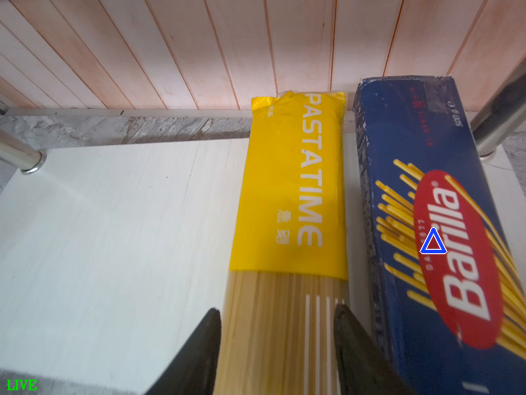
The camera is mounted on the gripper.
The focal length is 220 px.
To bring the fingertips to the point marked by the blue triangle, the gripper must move 8.6 centimetres right, 1.5 centimetres up and 3.1 centimetres forward.
